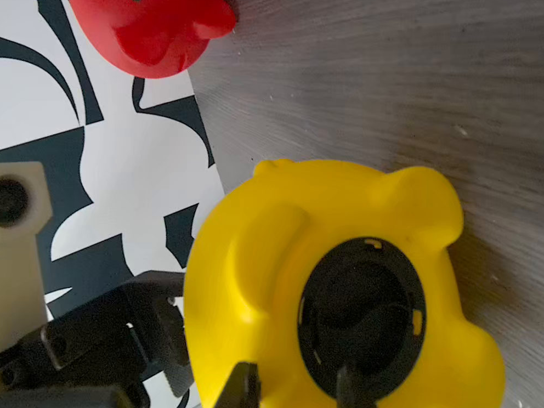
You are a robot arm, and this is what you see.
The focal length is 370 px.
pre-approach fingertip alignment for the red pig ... 0.105 m left, 0.069 m up
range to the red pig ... 0.237 m
